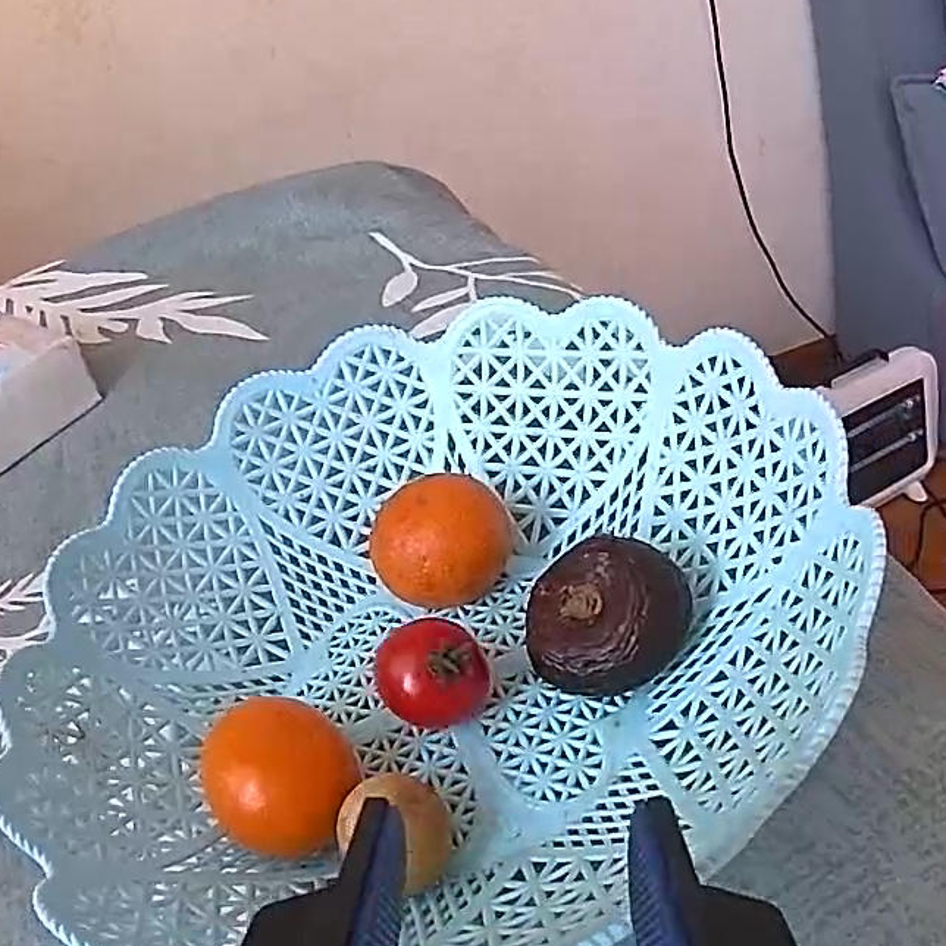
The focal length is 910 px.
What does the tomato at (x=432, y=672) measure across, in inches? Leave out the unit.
1.1

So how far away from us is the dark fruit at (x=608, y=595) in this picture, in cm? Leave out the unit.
21.3

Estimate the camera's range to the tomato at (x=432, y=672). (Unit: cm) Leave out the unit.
21.4

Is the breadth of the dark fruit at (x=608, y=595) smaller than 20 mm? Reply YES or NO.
NO.

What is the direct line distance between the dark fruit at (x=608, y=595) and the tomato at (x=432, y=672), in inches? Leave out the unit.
1.8

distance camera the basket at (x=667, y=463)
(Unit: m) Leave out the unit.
0.246

